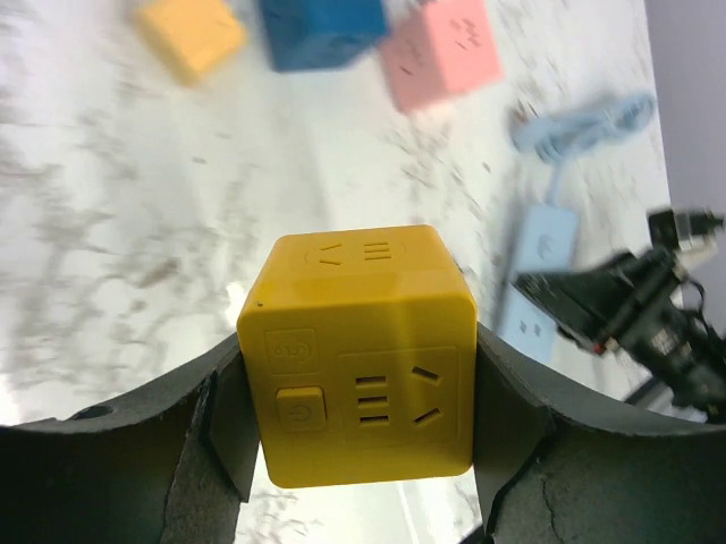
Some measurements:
The real-world distance between the glossy yellow plastic cube socket at column 357, row 351 and the point at column 99, row 434 is approximately 6.2 centimetres.
In this image, the depth of the point at column 196, row 339 is roughly 26.8 centimetres.
Between the glossy yellow plastic cube socket at column 357, row 351 and the point at column 629, row 336, the nearer to the camera turns out to be the glossy yellow plastic cube socket at column 357, row 351.
The point at column 296, row 209 lies at a distance from the point at column 629, row 336 of about 28.2 centimetres.
The camera is separated from the point at column 633, row 397 by 56.3 centimetres.
From where the picture was taken, the point at column 99, row 434 is about 5.5 centimetres away.
